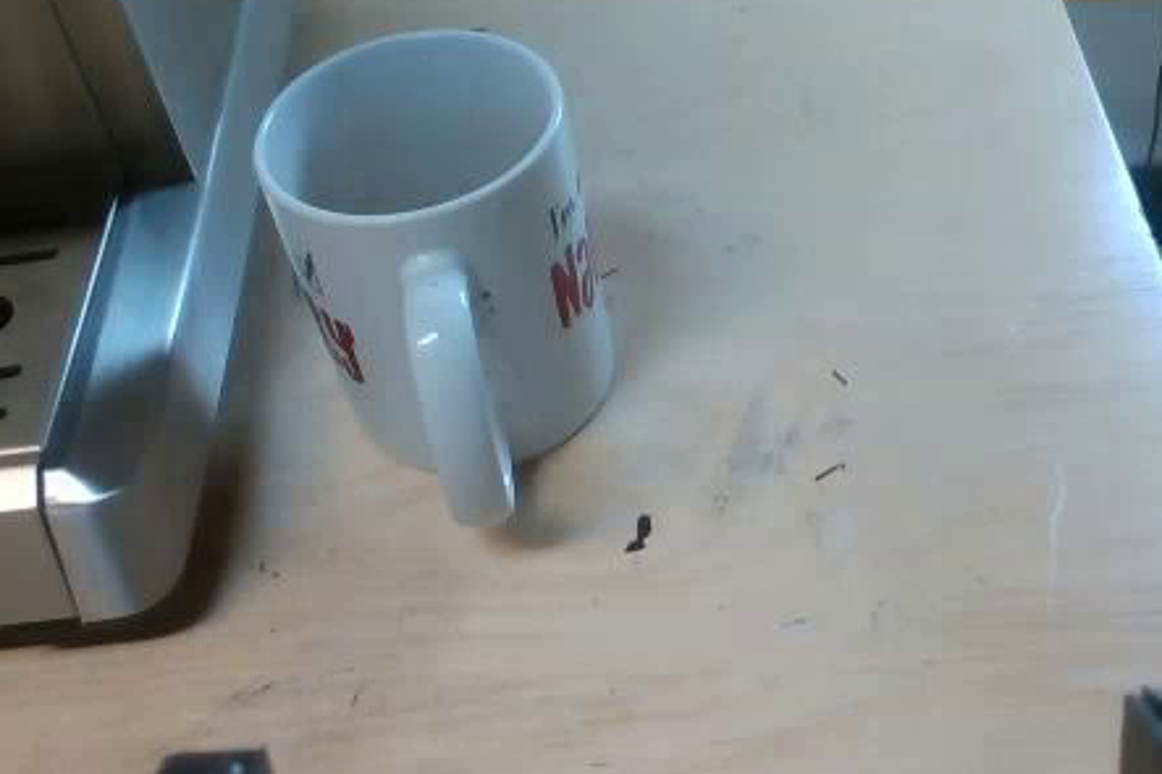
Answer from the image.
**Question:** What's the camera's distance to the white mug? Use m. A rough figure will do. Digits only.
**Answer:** 0.46

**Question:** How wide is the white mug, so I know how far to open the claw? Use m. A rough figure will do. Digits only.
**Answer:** 0.08

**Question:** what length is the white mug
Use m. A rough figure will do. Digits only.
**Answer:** 0.12

